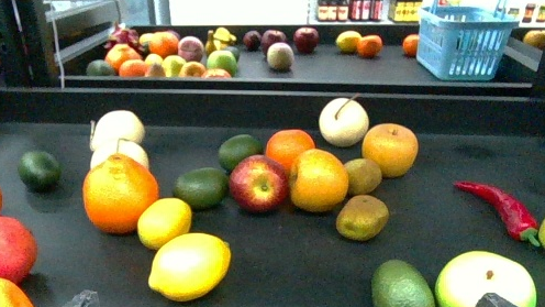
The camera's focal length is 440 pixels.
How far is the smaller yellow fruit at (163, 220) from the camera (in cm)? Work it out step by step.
Real size: about 7.5 cm
Edges: (138, 235), (189, 207)
Apparent size = sqrt((189 - 138)^2 + (235 - 207)^2) = 58 px
Depth = focal length * real size / apparent size = 440 * 7.5 / 58 = 56.9 cm
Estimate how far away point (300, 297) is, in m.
0.491
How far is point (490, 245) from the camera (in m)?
0.563
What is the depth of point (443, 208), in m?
0.651
